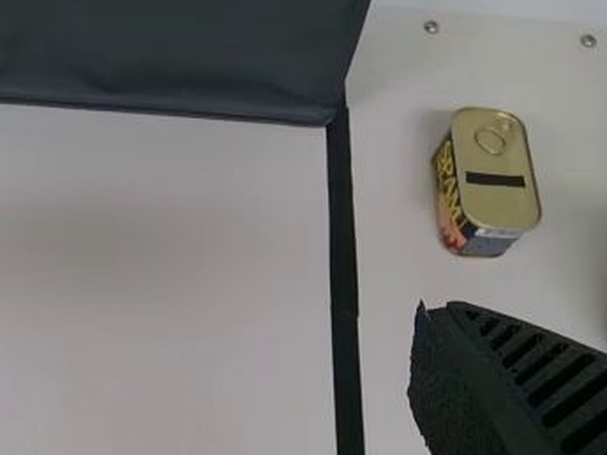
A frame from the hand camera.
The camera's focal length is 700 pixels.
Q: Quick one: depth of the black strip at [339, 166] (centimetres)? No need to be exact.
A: roughly 53 centimetres
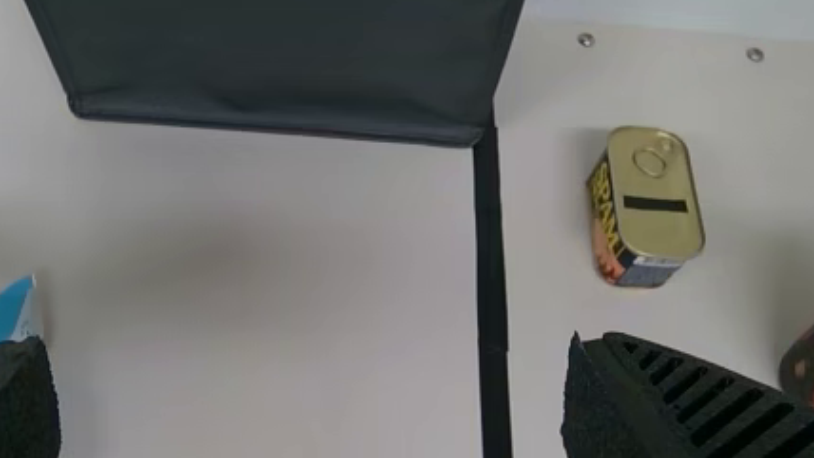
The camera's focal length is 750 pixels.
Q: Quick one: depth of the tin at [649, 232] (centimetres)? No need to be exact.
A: roughly 47 centimetres
